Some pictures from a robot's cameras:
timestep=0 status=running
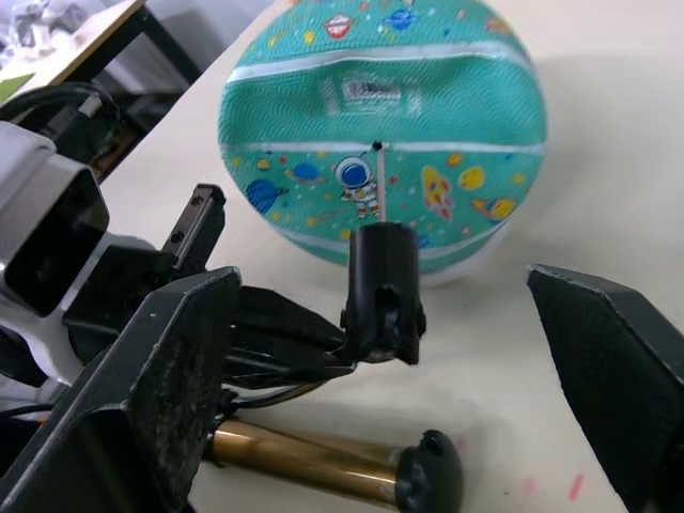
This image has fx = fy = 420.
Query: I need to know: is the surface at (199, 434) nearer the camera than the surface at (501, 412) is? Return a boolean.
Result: true
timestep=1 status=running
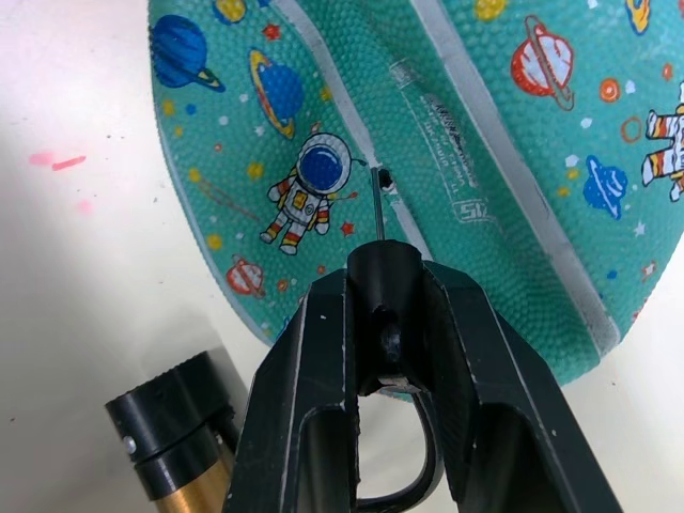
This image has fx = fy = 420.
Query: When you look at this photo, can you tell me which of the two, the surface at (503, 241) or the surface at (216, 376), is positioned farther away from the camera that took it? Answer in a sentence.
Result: Between the surface at (503, 241) and the surface at (216, 376), the greater distance from the camera belongs to the surface at (216, 376).
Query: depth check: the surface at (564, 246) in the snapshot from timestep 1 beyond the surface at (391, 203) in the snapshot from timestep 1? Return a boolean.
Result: false
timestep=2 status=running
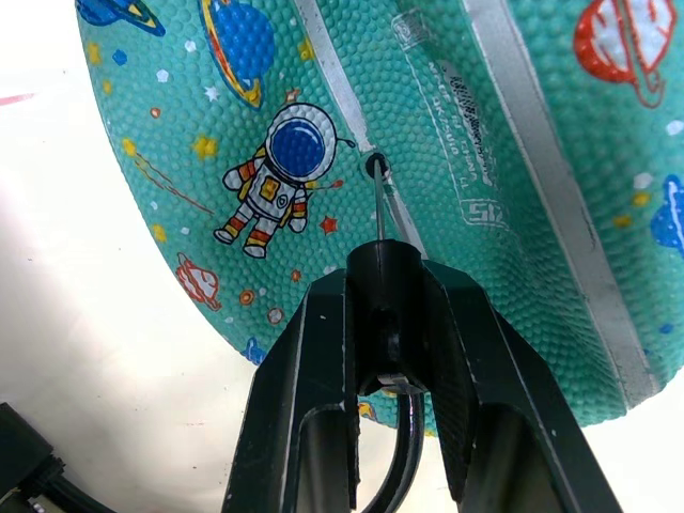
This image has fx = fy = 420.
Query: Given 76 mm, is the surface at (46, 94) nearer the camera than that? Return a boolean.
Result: false
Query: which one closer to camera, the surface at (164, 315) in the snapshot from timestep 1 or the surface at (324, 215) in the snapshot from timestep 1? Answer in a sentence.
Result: Comparing the surface at (164, 315) in the snapshot from timestep 1 with the surface at (324, 215) in the snapshot from timestep 1, the nearer to the camera is the surface at (324, 215) in the snapshot from timestep 1.
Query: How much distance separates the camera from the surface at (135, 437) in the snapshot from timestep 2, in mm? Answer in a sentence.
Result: The distance between the lens and the surface at (135, 437) in the snapshot from timestep 2 is 157 mm.
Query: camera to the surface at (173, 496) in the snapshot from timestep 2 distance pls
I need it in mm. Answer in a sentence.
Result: Seen from the camera, the surface at (173, 496) in the snapshot from timestep 2 lies at a depth of 160 mm.
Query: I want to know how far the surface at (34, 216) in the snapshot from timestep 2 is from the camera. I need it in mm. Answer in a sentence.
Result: The camera's distance to the surface at (34, 216) in the snapshot from timestep 2 comes out to 149 mm.
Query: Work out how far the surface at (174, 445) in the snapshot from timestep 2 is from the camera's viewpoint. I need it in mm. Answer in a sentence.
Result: The camera sees the surface at (174, 445) in the snapshot from timestep 2 at a depth of 161 mm.
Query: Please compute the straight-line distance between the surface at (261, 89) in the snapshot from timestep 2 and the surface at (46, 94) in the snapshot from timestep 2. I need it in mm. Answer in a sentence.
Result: Measured point to point, the surface at (261, 89) in the snapshot from timestep 2 and the surface at (46, 94) in the snapshot from timestep 2 are 106 mm apart.
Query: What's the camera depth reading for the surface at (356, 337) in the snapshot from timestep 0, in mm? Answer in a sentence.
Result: The range from the camera to the surface at (356, 337) in the snapshot from timestep 0 is 139 mm.
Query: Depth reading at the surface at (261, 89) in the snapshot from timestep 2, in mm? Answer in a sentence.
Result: The distance from the camera to the surface at (261, 89) in the snapshot from timestep 2 is 97 mm.
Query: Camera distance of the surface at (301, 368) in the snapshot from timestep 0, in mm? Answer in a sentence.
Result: Seen from the camera, the surface at (301, 368) in the snapshot from timestep 0 lies at a depth of 146 mm.
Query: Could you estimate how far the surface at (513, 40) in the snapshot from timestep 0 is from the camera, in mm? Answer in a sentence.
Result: The range from the camera to the surface at (513, 40) in the snapshot from timestep 0 is 195 mm.
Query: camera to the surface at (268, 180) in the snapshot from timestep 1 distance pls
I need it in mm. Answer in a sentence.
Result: The surface at (268, 180) in the snapshot from timestep 1 has a depth from the camera of 130 mm.
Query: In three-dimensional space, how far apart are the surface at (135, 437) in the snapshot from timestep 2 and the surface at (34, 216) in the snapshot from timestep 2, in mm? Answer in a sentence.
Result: The direct distance between the surface at (135, 437) in the snapshot from timestep 2 and the surface at (34, 216) in the snapshot from timestep 2 works out to 90 mm.
